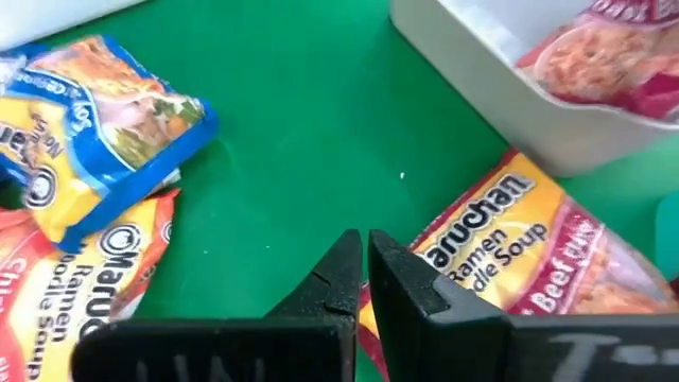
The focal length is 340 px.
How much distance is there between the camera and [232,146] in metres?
0.234

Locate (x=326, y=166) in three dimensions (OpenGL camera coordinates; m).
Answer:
(-0.008, 0.015, -0.225)

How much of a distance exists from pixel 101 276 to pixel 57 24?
218 millimetres

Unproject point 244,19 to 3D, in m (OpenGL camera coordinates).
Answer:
(-0.074, 0.132, -0.270)

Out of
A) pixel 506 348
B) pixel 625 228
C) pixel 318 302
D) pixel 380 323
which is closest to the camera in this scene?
pixel 506 348

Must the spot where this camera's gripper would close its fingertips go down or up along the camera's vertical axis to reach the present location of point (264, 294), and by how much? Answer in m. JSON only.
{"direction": "down", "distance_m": 0.042}

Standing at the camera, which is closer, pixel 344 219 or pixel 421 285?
pixel 421 285

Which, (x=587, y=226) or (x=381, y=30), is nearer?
(x=587, y=226)

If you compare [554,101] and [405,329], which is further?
[554,101]

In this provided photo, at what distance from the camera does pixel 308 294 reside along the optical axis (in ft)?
0.217

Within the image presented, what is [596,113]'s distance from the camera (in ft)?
0.478

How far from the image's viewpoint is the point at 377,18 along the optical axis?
26.1 cm

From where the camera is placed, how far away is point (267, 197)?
220mm

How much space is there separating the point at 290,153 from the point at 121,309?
12.9 cm

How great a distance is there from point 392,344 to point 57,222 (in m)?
0.184

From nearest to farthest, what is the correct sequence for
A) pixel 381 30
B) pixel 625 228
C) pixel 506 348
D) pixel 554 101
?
pixel 506 348 < pixel 554 101 < pixel 625 228 < pixel 381 30

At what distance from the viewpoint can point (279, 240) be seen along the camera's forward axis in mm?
211

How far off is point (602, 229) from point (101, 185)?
25.4 cm

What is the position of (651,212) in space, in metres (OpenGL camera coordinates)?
(0.182, -0.014, -0.201)

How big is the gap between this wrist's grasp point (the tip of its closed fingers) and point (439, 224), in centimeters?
8.3

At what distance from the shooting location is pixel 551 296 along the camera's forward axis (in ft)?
0.519

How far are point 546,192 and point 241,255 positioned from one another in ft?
0.566

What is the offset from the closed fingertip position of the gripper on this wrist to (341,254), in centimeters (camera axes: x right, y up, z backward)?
(-1.0, 0.3, 2.3)

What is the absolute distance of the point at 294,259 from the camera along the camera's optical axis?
20.6cm

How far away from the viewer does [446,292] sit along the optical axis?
0.220ft

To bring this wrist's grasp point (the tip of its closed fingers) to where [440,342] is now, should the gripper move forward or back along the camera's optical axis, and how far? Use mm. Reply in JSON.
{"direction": "back", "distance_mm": 56}
